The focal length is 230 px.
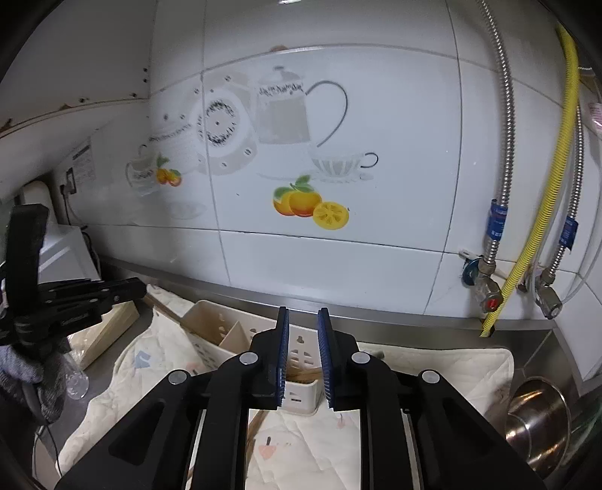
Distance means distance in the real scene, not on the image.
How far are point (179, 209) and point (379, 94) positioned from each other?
345mm

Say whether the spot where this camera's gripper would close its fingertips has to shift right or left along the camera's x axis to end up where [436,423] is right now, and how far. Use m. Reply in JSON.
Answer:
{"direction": "right", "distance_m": 0.036}

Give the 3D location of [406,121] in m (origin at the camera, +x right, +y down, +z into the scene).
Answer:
(0.117, -0.148, 0.204)

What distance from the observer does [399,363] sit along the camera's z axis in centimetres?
32.0

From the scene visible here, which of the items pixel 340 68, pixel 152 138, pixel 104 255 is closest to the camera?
pixel 340 68

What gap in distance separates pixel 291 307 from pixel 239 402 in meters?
0.303

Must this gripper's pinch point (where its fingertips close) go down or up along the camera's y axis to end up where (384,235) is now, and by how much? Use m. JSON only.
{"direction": "up", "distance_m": 0.063}

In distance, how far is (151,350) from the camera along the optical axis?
0.370 m

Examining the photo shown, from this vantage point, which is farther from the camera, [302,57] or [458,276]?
[458,276]

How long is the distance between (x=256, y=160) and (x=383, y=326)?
291 millimetres

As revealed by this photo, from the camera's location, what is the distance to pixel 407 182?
0.781 feet

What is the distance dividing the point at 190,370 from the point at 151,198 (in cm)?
32.7

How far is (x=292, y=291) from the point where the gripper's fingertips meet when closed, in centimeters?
23.7

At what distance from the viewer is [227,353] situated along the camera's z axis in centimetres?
24.1

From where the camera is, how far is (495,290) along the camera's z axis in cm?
19.3

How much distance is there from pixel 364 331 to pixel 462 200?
23.0cm

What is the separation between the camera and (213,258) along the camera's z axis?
0.381 m

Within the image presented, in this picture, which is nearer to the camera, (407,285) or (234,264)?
(407,285)

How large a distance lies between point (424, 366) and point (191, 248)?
452 millimetres

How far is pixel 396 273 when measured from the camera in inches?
11.74

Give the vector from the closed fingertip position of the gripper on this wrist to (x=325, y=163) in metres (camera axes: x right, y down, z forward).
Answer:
(0.028, -0.145, 0.127)

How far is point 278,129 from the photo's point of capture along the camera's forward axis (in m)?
0.249

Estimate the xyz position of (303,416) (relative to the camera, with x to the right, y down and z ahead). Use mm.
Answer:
(5, 241, 288)

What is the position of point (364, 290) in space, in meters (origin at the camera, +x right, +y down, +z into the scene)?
(0.093, 0.050, 0.326)

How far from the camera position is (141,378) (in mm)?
318

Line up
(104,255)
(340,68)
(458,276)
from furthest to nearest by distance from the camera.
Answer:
(104,255) > (458,276) > (340,68)

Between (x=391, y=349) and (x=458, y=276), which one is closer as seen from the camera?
(x=458, y=276)
